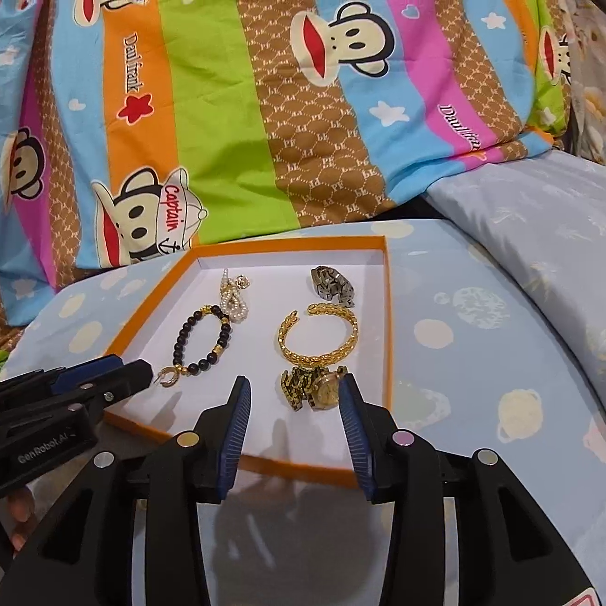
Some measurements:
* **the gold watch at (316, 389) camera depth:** 16 cm
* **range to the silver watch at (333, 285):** 24 cm
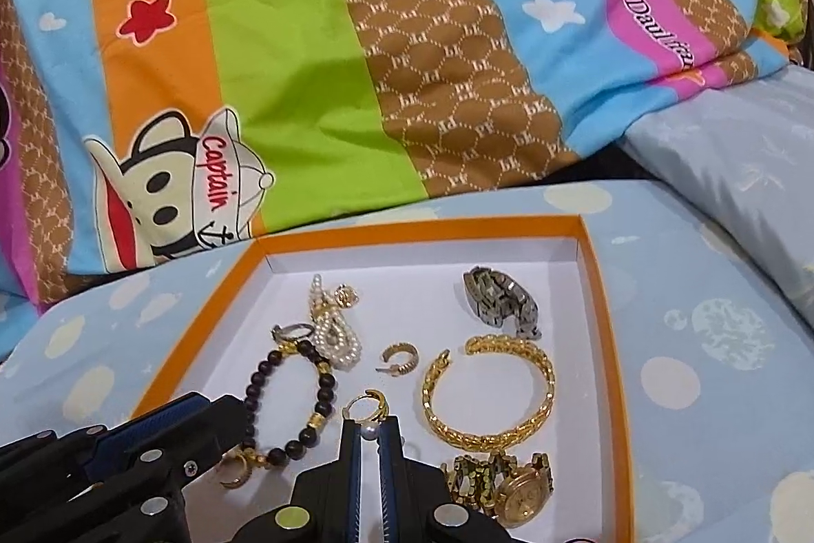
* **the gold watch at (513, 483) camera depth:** 13 cm
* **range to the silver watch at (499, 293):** 21 cm
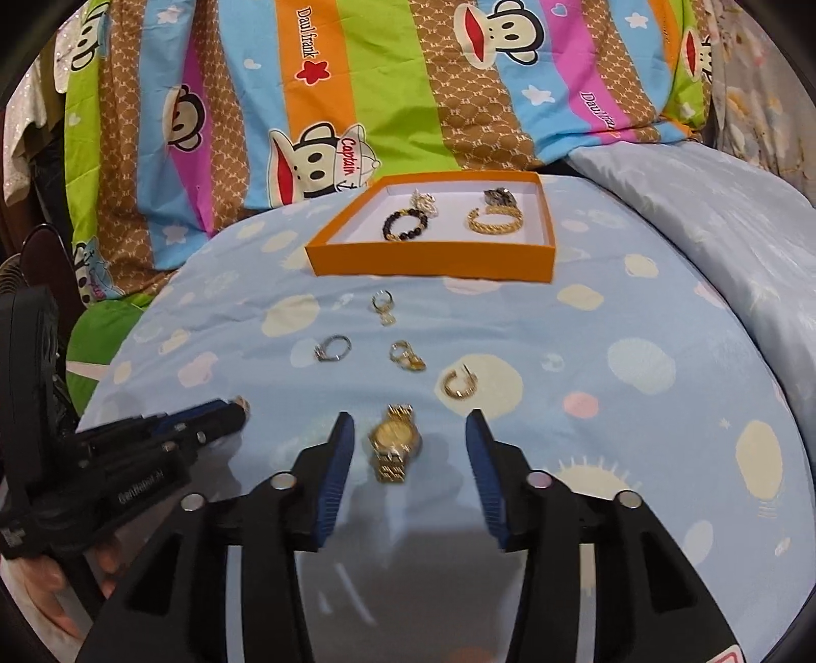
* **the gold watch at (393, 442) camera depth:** 14 cm
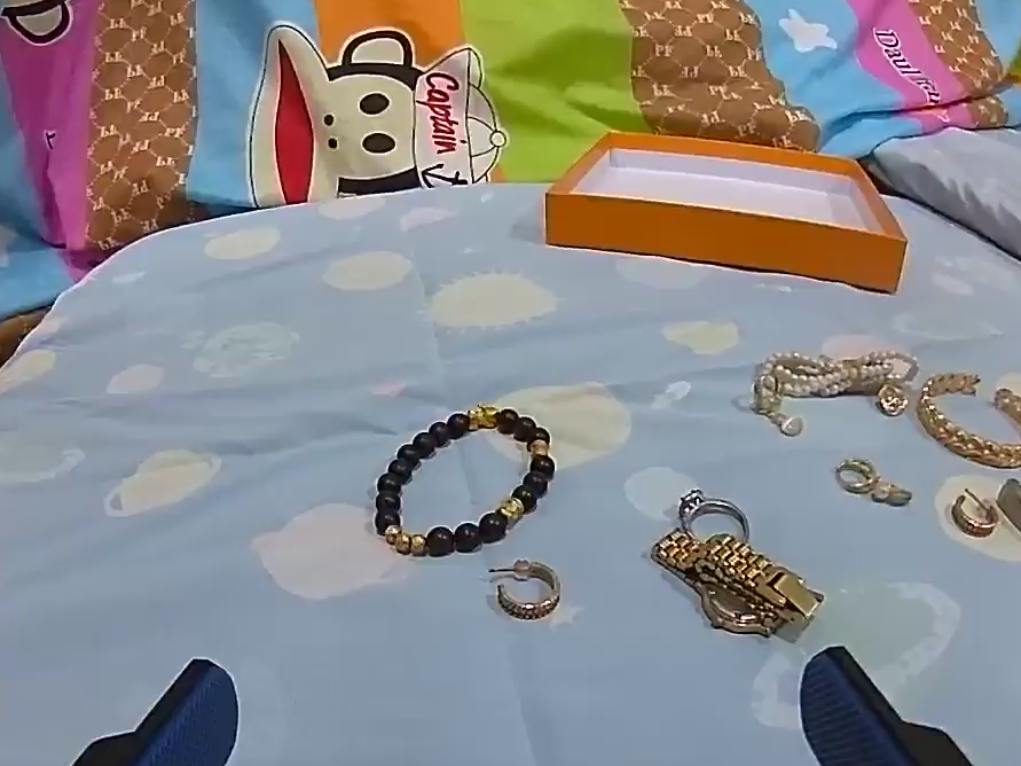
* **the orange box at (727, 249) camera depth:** 37 cm
